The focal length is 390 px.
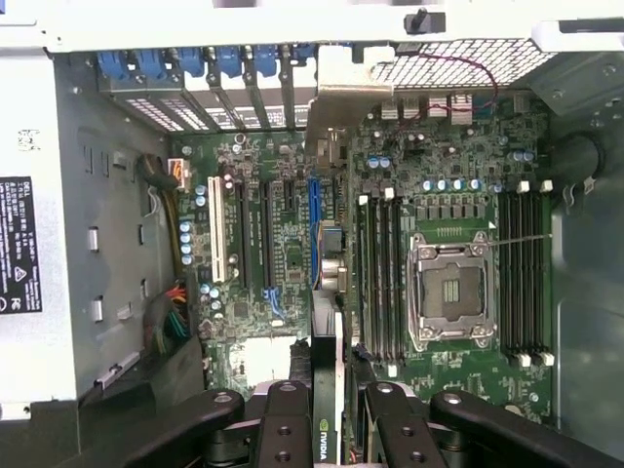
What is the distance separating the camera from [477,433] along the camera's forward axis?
91mm

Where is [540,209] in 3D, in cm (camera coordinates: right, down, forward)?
(19.8, -2.5, 32.9)

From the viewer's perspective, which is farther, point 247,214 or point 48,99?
point 247,214

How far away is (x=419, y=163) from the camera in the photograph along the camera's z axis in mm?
328

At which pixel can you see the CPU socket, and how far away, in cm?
[448,292], 33.1 cm

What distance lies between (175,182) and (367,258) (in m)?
0.165

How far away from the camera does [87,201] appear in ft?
0.659

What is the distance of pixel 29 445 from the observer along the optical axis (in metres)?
0.182

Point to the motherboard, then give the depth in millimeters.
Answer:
(262,245), 326 millimeters

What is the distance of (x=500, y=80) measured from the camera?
10.79 inches

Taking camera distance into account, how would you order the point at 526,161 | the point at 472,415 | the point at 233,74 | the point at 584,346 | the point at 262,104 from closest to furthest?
the point at 472,415, the point at 233,74, the point at 262,104, the point at 584,346, the point at 526,161

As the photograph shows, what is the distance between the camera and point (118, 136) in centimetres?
23.8

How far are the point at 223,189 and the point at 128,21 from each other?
6.30 inches

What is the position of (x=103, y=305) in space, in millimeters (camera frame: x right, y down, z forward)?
(-115, 37, 212)

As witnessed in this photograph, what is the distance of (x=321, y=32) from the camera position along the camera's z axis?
175 mm

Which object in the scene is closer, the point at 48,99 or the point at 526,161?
the point at 48,99

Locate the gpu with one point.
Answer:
[328,322]

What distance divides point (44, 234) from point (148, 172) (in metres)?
0.093

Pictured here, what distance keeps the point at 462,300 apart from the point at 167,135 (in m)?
0.287

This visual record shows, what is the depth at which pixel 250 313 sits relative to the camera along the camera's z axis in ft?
1.076
